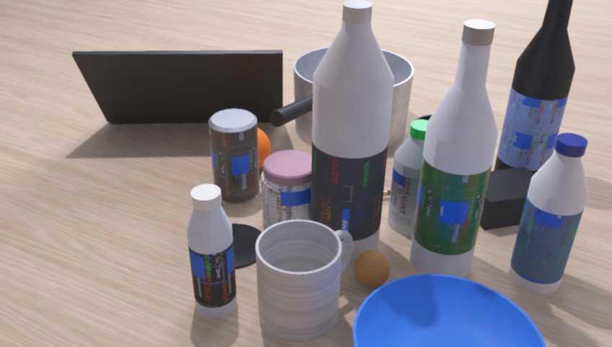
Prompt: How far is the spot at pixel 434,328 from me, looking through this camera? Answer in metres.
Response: about 0.635 m

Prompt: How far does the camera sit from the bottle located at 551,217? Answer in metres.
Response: about 0.635 m

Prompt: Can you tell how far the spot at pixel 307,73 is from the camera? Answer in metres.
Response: about 1.048 m

